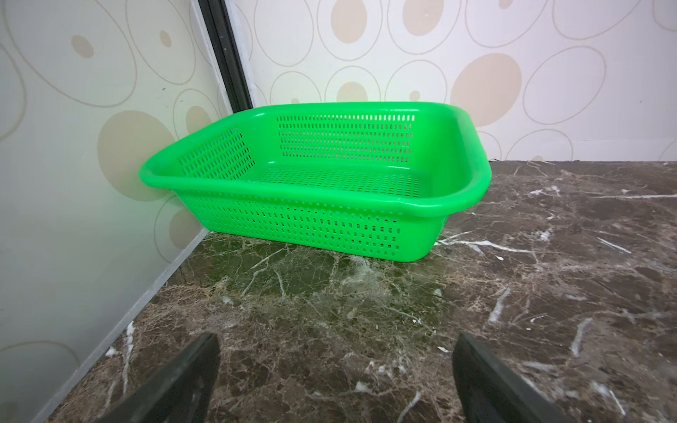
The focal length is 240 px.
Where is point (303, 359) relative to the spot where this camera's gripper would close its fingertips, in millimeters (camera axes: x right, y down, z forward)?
(-26, 61, 95)

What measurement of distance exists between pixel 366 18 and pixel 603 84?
375 millimetres

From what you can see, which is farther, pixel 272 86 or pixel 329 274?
pixel 272 86

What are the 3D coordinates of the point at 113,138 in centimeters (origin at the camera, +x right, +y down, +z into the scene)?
(-25.1, -7.7, 26.7)

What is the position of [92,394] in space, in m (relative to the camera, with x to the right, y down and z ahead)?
(-0.188, 0.134, 0.183)

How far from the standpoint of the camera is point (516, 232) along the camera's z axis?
0.898 feet

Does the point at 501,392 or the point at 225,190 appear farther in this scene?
the point at 225,190

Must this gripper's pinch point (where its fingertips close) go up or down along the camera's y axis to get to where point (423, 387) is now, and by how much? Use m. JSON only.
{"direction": "down", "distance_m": 0.067}

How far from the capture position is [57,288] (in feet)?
0.736

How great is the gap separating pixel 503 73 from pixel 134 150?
0.539 meters

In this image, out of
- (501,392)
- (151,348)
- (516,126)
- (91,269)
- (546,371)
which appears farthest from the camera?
(516,126)

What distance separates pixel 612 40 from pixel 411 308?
460mm

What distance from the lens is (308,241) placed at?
0.877 feet

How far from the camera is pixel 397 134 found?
0.383m

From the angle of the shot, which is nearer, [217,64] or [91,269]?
[91,269]

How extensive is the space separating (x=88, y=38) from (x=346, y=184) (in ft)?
1.075

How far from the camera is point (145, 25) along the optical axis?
0.975 ft

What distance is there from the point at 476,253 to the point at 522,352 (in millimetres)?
96

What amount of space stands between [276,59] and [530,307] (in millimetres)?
485

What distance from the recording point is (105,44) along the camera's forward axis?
25.6cm

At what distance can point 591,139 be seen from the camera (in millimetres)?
400

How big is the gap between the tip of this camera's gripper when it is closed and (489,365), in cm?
5.3

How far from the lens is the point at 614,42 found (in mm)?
333

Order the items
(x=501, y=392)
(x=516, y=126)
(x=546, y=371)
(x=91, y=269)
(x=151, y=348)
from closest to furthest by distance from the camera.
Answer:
(x=501, y=392) → (x=546, y=371) → (x=151, y=348) → (x=91, y=269) → (x=516, y=126)

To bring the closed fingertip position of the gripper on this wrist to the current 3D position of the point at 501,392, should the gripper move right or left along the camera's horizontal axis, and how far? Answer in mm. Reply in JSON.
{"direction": "right", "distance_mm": 48}

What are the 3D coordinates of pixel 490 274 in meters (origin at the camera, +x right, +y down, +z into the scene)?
(0.153, 0.058, 0.234)

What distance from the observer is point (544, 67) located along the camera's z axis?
363 millimetres
